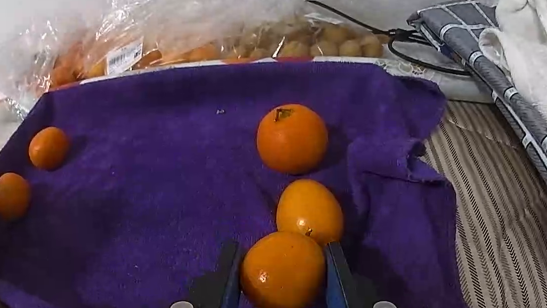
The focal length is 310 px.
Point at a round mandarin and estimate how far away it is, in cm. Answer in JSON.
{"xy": [283, 272], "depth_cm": 10.0}
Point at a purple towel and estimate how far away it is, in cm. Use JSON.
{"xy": [158, 153], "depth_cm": 21.2}
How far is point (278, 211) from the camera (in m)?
0.145
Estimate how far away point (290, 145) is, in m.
0.168
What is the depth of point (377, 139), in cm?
15.8
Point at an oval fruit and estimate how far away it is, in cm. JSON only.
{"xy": [310, 213], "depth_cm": 13.5}
